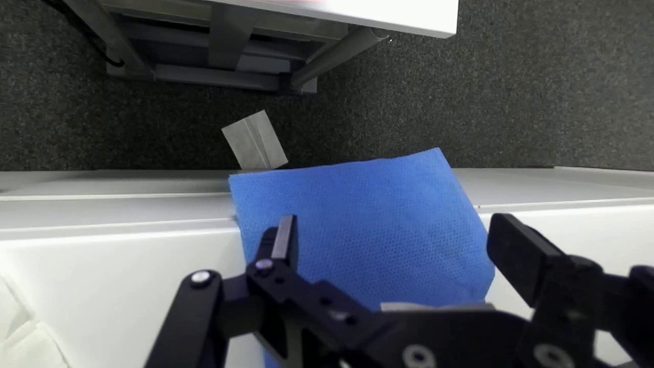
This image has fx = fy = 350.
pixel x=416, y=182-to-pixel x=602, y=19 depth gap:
126.4 cm
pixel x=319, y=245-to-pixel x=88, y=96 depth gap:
70.1 cm
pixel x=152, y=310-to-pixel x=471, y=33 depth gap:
113.4 cm
